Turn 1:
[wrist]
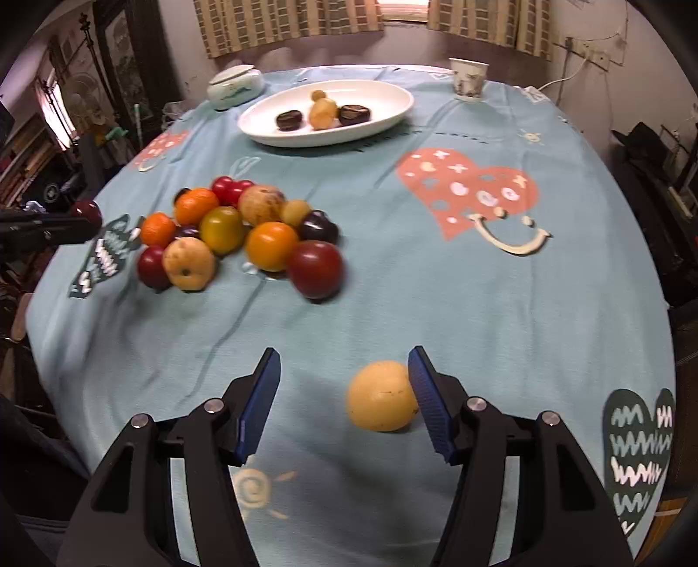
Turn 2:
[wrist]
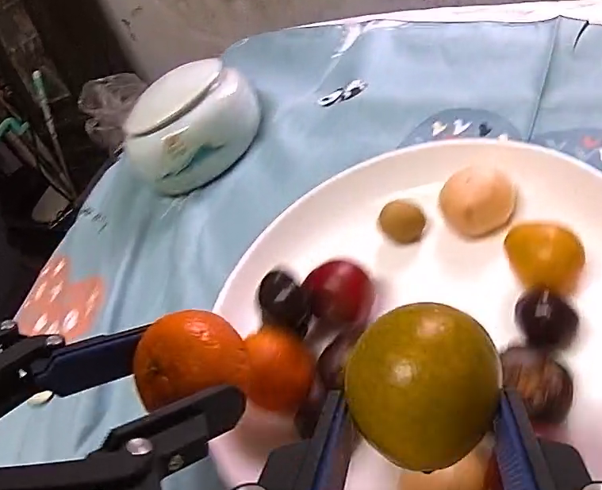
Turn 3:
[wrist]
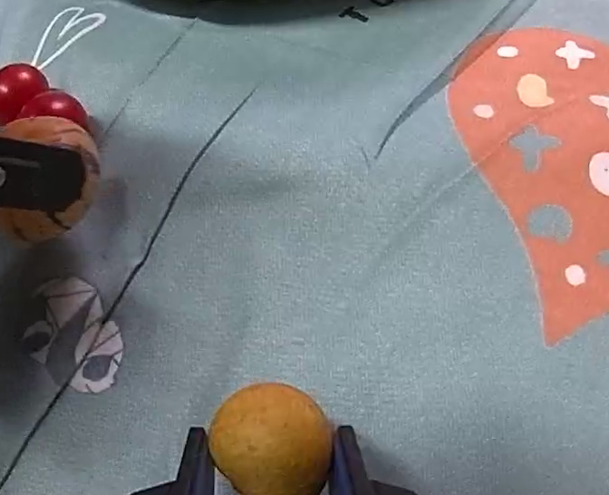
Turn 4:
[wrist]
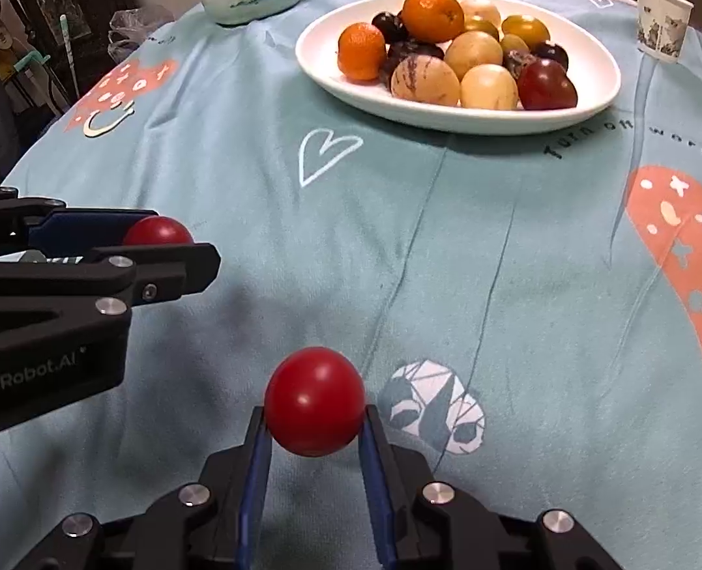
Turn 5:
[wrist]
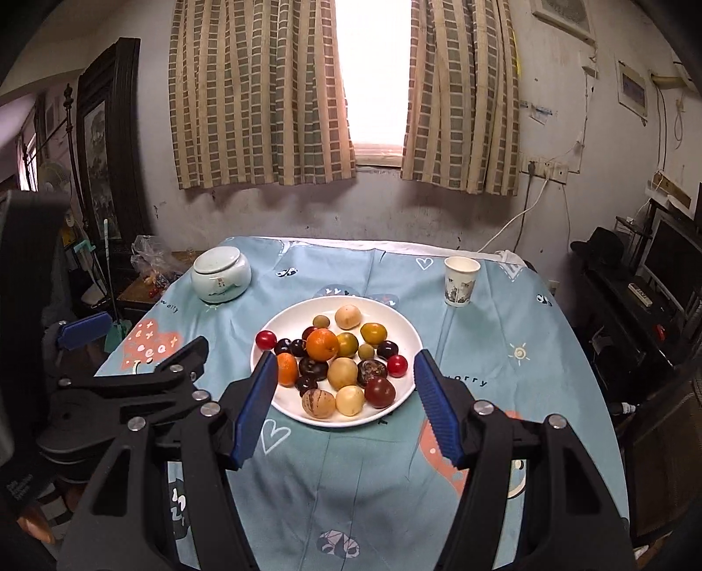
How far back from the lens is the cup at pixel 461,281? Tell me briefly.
Approximately 471 millimeters.
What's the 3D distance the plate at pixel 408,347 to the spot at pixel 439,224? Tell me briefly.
Best guess: 851 millimeters.
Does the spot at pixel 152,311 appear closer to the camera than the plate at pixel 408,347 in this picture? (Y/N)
N.
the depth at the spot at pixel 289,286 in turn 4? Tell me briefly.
Its depth is about 193 millimeters.
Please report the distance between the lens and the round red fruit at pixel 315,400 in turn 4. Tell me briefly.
101 millimeters from the camera.
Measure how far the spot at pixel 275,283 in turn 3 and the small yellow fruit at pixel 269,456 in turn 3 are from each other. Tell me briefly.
It comes to 76 millimeters.
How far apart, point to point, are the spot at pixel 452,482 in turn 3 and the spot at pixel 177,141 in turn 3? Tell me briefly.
It comes to 148 millimeters.
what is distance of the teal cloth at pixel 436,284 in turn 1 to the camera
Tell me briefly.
About 181 millimeters from the camera.
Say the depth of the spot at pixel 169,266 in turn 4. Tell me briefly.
Estimated at 117 millimeters.
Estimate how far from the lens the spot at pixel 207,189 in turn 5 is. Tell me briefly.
The camera is 1183 millimeters from the spot at pixel 207,189 in turn 5.
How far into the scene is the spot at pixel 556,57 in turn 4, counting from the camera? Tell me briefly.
Its depth is about 241 millimeters.
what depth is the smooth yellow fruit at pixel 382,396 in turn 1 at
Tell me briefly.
The smooth yellow fruit at pixel 382,396 in turn 1 sits about 113 millimeters away.
